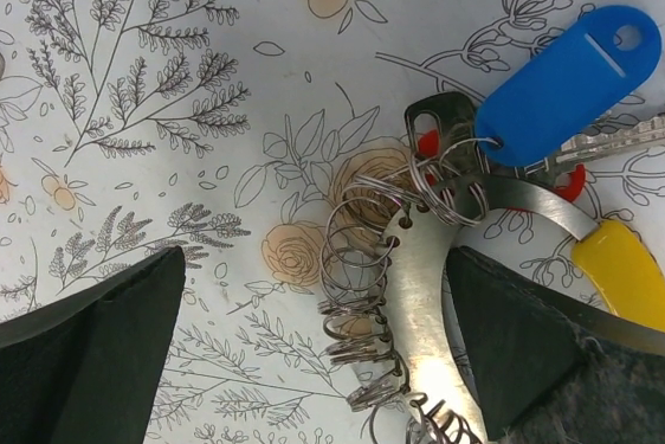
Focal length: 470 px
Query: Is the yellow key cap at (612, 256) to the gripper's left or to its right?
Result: right
